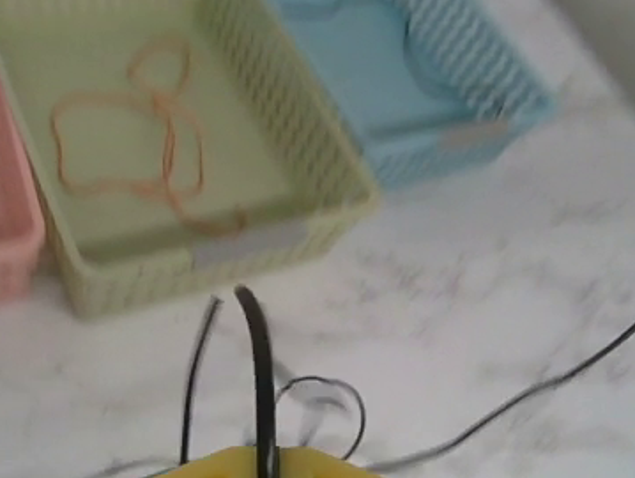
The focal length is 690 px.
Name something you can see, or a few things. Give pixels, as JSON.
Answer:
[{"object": "black cable", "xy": [262, 365]}]

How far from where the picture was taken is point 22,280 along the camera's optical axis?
15.79 inches

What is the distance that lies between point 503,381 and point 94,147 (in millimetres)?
353

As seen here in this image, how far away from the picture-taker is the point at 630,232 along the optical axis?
2.200 feet

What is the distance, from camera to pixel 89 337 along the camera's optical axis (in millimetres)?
432

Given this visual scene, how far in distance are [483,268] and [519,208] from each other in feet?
0.286

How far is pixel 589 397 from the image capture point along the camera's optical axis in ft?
1.793

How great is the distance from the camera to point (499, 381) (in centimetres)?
52.5

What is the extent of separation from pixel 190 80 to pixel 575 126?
0.402 meters

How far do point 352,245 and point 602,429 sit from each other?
23.5 centimetres

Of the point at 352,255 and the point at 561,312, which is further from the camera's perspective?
the point at 561,312

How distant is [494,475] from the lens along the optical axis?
1.573 ft

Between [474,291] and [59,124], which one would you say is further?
[474,291]

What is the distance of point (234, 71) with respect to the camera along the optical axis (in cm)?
58.7

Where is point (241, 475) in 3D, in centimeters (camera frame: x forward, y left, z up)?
(8.1, 0.9, -2.8)

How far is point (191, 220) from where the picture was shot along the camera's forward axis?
50.3cm

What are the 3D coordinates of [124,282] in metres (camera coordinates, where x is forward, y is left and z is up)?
(0.389, 0.111, -0.025)

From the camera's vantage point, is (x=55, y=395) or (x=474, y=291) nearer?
(x=55, y=395)
